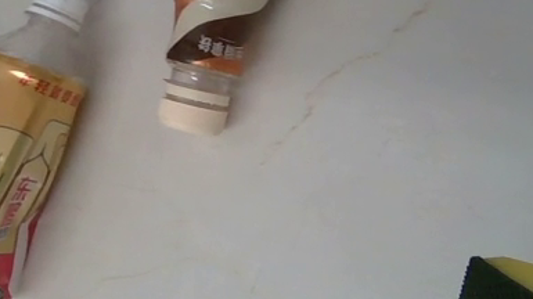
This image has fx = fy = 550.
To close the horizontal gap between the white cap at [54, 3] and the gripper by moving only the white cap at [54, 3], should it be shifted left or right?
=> right
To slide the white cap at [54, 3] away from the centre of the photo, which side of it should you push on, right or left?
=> right
